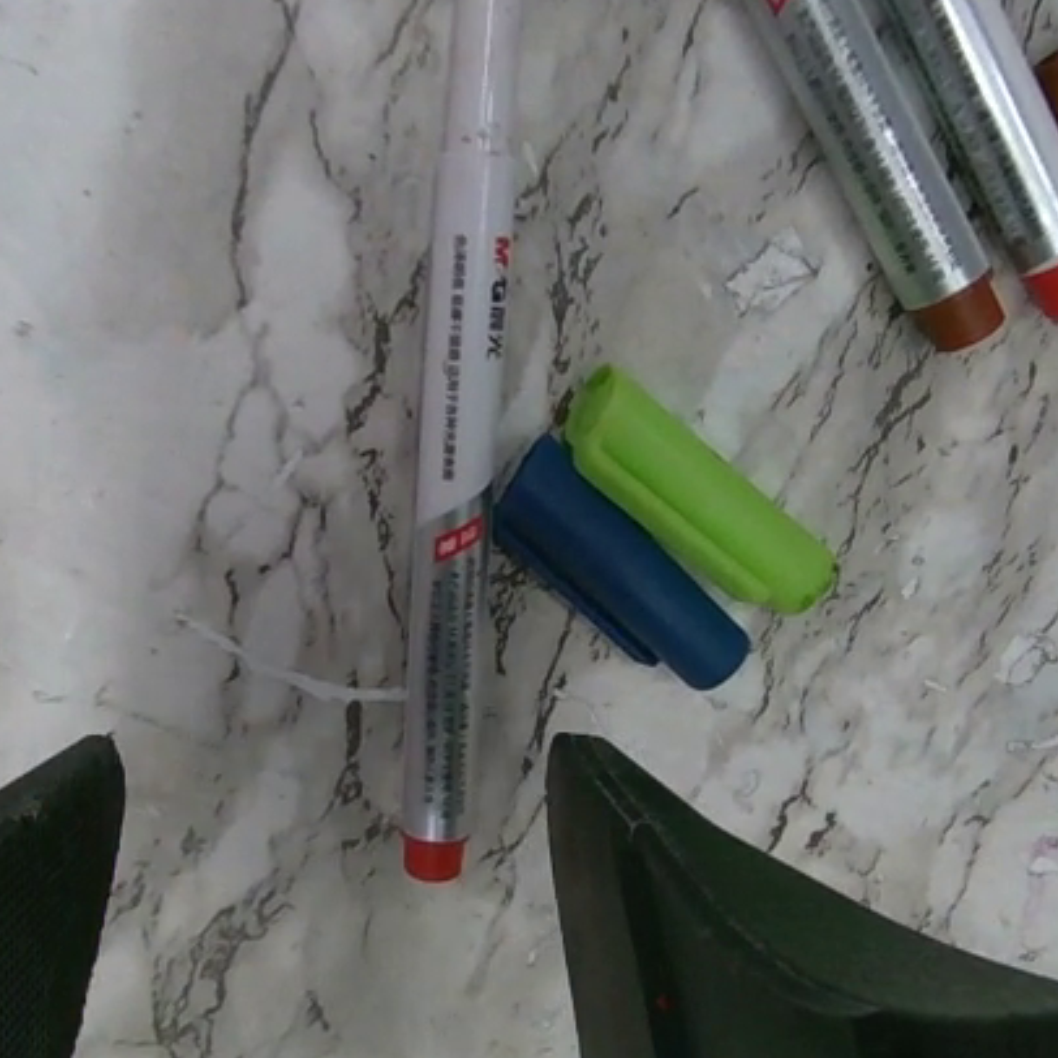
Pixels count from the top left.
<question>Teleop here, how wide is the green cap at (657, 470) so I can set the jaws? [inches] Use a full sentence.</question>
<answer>The breadth of the green cap at (657, 470) is about 0.5 inches.</answer>
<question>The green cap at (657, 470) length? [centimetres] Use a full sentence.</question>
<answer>Based on the photo, the length of the green cap at (657, 470) is estimated at 4.2 centimetres.</answer>
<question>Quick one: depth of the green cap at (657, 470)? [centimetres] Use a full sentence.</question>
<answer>Along the camera's viewing axis, the green cap at (657, 470) is 14.5 centimetres out.</answer>
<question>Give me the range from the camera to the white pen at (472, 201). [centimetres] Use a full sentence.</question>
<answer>In this image, the depth of the white pen at (472, 201) is roughly 13.9 centimetres.</answer>
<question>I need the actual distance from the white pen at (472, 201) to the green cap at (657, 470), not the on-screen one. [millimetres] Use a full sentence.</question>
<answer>Between the white pen at (472, 201) and the green cap at (657, 470), the distance is 41 millimetres.</answer>
